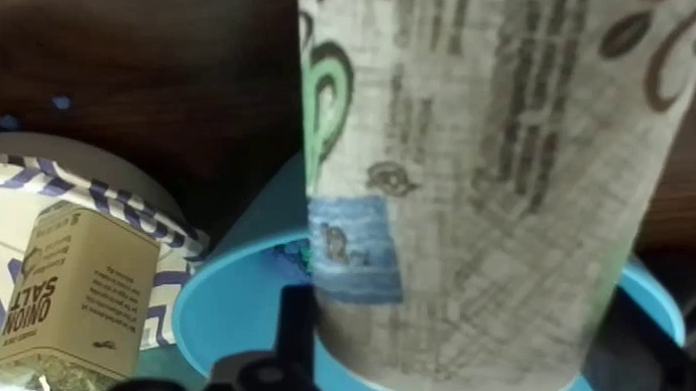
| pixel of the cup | (476, 165) |
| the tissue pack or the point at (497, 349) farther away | can't see any tissue pack |
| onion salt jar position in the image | (78, 296) |
